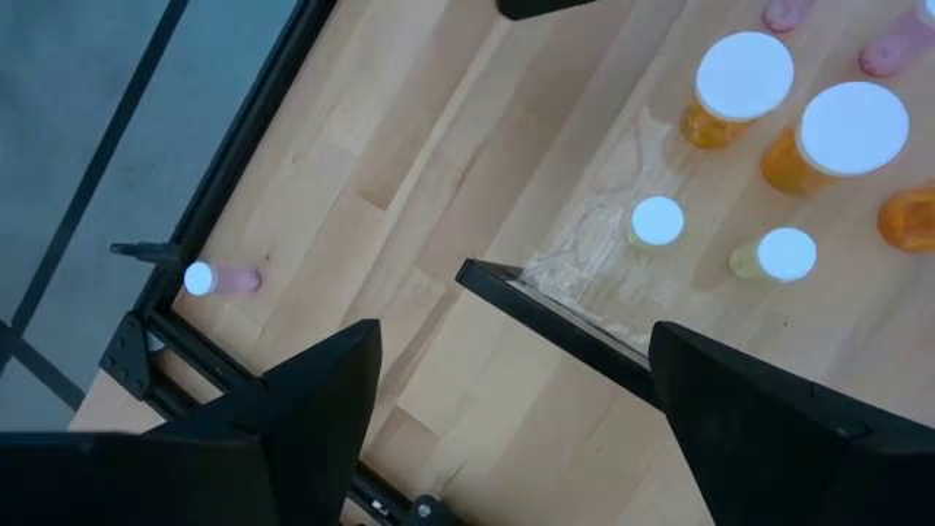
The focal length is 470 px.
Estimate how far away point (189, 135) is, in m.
1.440
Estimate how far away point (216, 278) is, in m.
0.377
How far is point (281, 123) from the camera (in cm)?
43.3
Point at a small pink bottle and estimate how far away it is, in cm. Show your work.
Pixel: (212, 278)
Edge pixels: (184, 279), (260, 279)
Span in pixels = 260 - 184 = 76 px
Physical span ≈ 6.3 cm
Depth = focal length · physical span / span in pixels = 470 · 6.3 / 76 = 39.0 cm
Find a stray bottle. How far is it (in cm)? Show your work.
Pixel: (745, 75)
Edge pixels: (685, 136), (779, 42)
Span in pixels = √((779 - 685)² + (136 - 42)²) = 133 px
Physical span ≈ 7.2 cm
Depth = focal length · physical span / span in pixels = 470 · 7.2 / 133 = 25.4 cm
